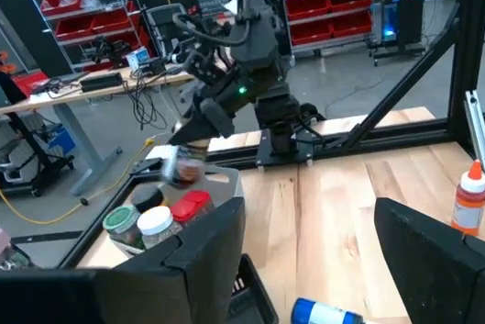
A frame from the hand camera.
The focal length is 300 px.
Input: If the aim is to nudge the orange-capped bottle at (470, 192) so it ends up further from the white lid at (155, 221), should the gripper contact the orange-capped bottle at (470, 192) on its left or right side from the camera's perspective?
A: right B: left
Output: B: left
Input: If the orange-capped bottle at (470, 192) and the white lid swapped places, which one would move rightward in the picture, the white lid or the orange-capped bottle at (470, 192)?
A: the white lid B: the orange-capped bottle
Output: A: the white lid
